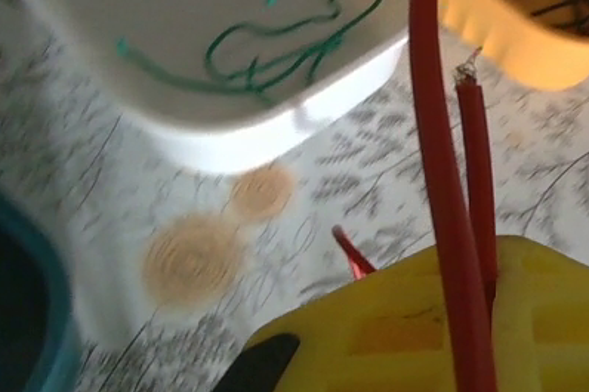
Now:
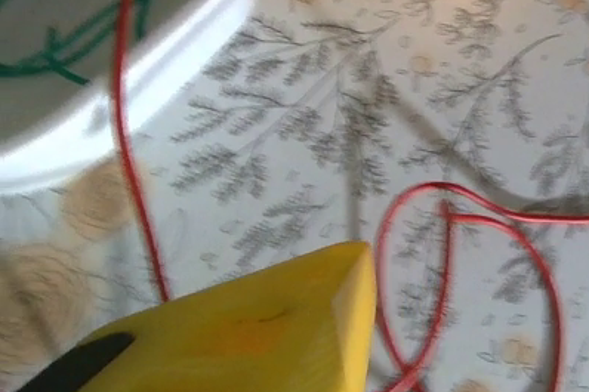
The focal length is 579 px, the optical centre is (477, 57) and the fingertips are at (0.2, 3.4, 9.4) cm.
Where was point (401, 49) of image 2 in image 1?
[500, 126]
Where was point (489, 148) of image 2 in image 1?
[560, 219]
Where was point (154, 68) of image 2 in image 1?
[315, 104]
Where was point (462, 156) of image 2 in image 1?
[538, 221]
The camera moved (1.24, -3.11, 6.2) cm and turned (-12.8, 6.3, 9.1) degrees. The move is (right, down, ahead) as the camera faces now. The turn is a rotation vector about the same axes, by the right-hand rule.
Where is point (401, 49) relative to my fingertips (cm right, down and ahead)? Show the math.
Same point in image 1: (500, 126)
Lens distortion: small
With the camera's turn undone = (500, 126) rotated by (12.8, -6.3, -9.1) degrees = (437, -3)
Disparity in y = -3 - 49 = -52 px
Pixels from centre = -3 - 57 = -60 px
Depth = (focal length * move down - pixels from centre * move ahead) / disparity = (579 * (-3.11) - (-60) * 6.2) / (-52) = (-1800.69 - (-372)) / (-52) = -1428.69 / (-52) = 27.5 cm
Right of the camera = (x - centre x) * depth / focal length = (401 - 477) * 27.5 / 579 = -3.6 cm
Down from the camera = (y - centre y) * depth / focal length = (49 - 57) * 27.5 / 579 = -0.4 cm
From the fingertips = (right, down, depth) - fingertips = (-3.6, -0.4, 27.5) - (0.2, 3.4, 9.4) = (-3.8, -3.8, 18.1) cm
Between the fingers? no
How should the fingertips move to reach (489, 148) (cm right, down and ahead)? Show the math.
Same point in image 1: (560, 219)
Lens distortion: small
With the camera's turn undone = (560, 219) rotated by (12.8, -6.3, -9.1) degrees = (507, 76)
Disparity in y = 76 - 148 = -72 px
Pixels from centre = 76 - 57 = 19 px
Depth = (focal length * move down - pixels from centre * move ahead) / disparity = (579 * (-3.11) - 19 * 6.2) / (-72) = (-1800.69 - 117.8) / (-72) = -1918.49 / (-72) = 26.6 cm
Right of the camera = (x - centre x) * depth / focal length = (489 - 477) * 26.6 / 579 = 0.6 cm
Down from the camera = (y - centre y) * depth / focal length = (148 - 57) * 26.6 / 579 = 4.2 cm
From the fingertips = (right, down, depth) - fingertips = (0.6, 4.2, 26.6) - (0.2, 3.4, 9.4) = (0.4, 0.8, 17.2) cm
Between the fingers? no
